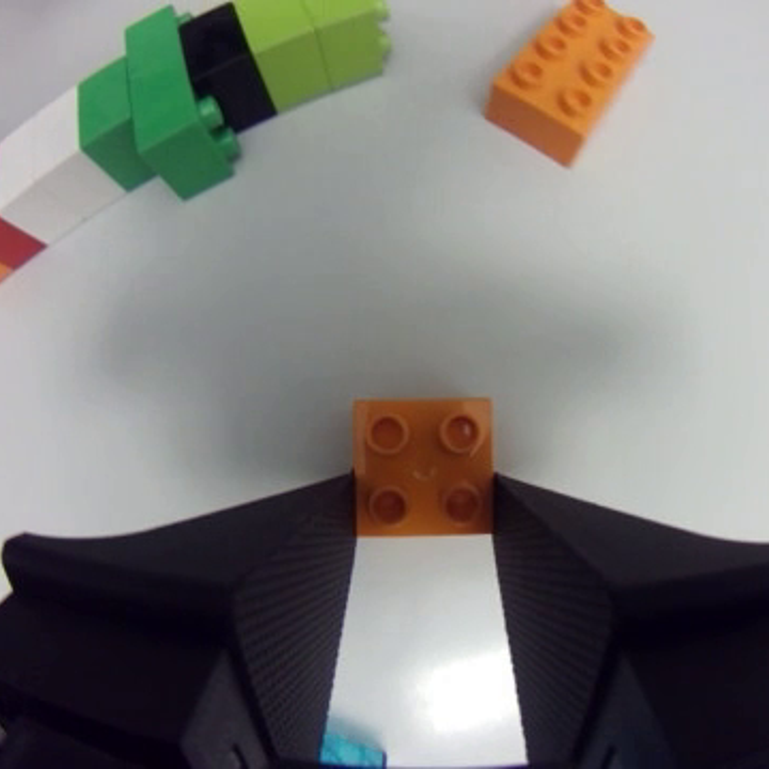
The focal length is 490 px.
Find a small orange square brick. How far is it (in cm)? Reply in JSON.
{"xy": [424, 453], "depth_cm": 11.0}
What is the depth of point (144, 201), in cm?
13.4
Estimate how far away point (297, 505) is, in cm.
7.8
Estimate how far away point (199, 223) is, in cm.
13.3
